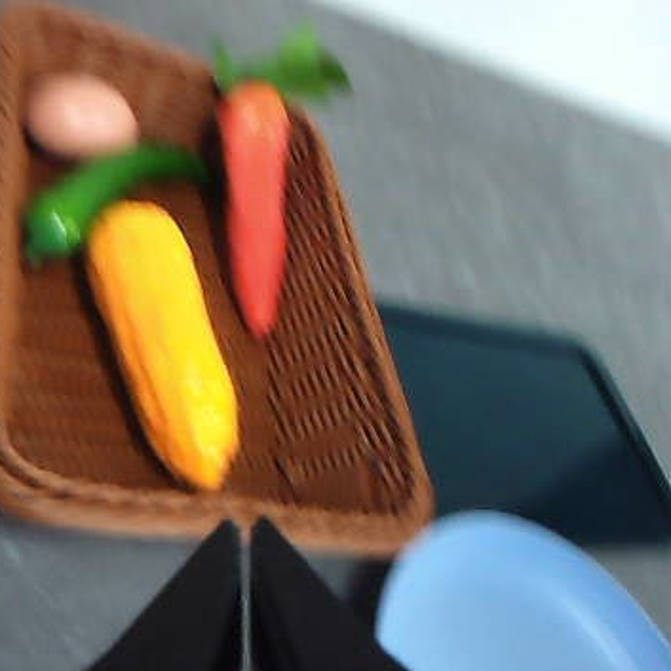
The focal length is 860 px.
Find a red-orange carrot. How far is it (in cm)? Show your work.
Position in the image: (255, 200)
Edges: (253, 82), (253, 333)
Size in the image = 333 − 82 = 251 px
Physical size ≈ 13.8 cm
Depth = focal length × physical size / size in the image = 860 × 13.8 / 251 = 47.3 cm
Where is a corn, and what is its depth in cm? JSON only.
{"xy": [160, 339], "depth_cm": 35.2}
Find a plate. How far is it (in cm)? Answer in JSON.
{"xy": [555, 658], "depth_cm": 42.7}
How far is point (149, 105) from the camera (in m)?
0.48
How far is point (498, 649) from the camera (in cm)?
41.2
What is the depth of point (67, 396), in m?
0.36
